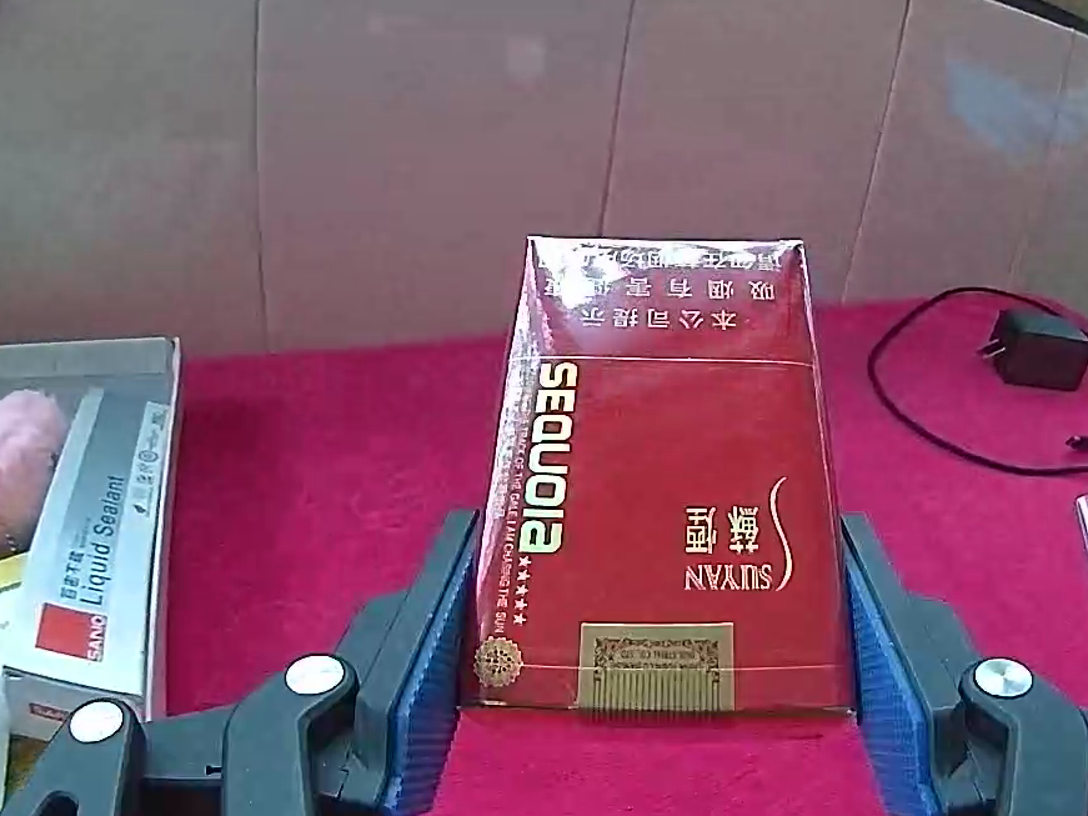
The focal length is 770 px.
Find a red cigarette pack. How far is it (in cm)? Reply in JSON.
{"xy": [660, 521], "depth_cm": 10.4}
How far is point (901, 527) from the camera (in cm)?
35.2
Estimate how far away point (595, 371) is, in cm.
11.9
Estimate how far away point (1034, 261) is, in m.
0.647
